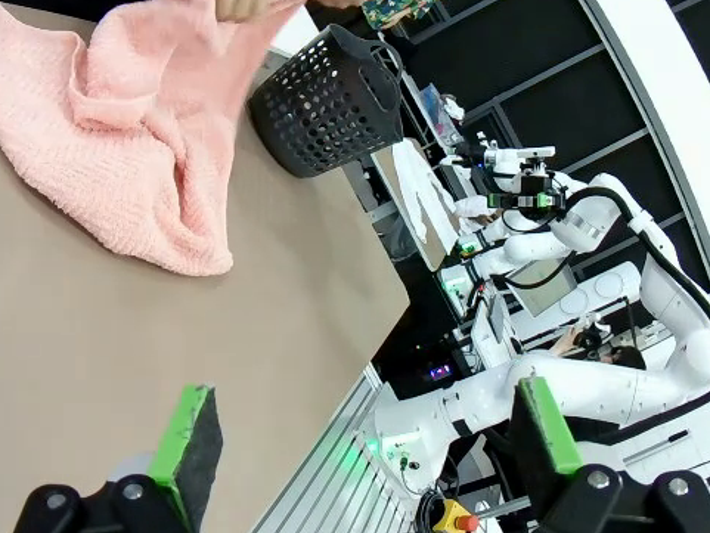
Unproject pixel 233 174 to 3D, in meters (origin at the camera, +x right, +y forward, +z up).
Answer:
(-0.173, 0.741, 0.129)

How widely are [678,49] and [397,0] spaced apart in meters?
2.38

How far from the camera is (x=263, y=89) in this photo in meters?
0.88

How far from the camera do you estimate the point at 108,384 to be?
0.40m

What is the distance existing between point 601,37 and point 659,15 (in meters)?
0.53

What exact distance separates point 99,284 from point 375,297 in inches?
25.43

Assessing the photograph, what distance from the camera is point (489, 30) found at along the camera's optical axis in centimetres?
400.0

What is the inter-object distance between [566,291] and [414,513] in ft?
7.72

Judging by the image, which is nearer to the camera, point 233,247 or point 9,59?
point 9,59

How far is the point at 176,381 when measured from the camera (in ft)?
1.55

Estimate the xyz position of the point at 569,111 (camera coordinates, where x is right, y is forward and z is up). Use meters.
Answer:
(1.740, 3.993, 1.254)

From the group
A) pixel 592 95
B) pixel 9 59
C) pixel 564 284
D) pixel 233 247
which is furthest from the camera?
pixel 592 95

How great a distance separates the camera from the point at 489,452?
2.59 meters

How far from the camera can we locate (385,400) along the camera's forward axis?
3.860 feet

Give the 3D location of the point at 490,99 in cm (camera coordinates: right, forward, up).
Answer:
(112.3, 419.0, 137.8)

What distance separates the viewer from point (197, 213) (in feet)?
1.82

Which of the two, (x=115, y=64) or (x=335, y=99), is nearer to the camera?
(x=115, y=64)

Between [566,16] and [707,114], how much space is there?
1.40 metres

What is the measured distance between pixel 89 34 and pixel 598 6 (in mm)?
4093

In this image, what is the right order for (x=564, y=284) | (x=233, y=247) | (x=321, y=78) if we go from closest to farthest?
(x=233, y=247), (x=321, y=78), (x=564, y=284)

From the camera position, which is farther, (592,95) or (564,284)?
(592,95)

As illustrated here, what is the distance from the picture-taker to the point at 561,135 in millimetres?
4074

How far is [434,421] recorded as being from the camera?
1.02m
